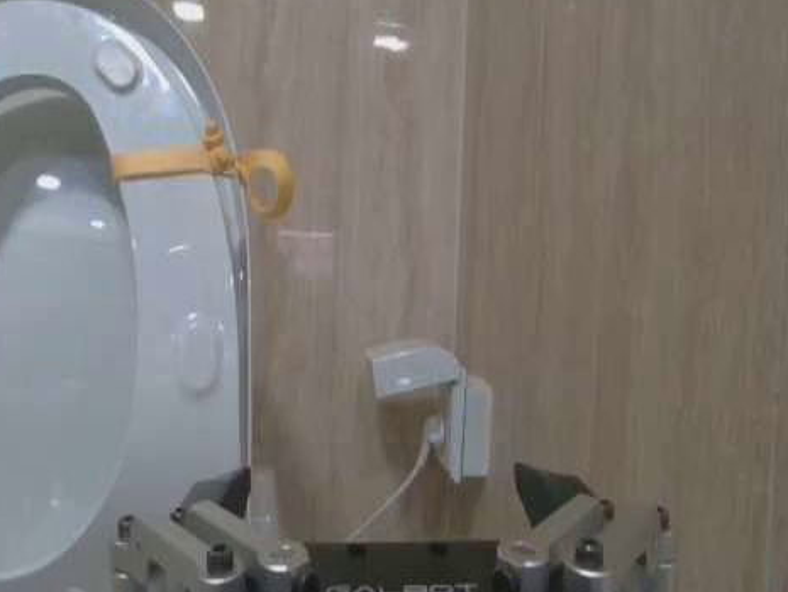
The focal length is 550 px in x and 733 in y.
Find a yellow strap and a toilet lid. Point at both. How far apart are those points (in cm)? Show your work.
Yellow strap: at (210, 158), depth ≈ 45.7 cm
Toilet lid: at (90, 396), depth ≈ 48.4 cm
Offset across the image ≈ 19.1 cm
Depth offset = 48.4 − 45.7 = 2.7 cm
Total distance = √(offset across the image² + depth offset²) = √(19.1² + 2.7²) = 19.3 cm
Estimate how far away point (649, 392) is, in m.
0.461
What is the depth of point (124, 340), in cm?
49.3
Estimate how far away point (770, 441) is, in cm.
34.3
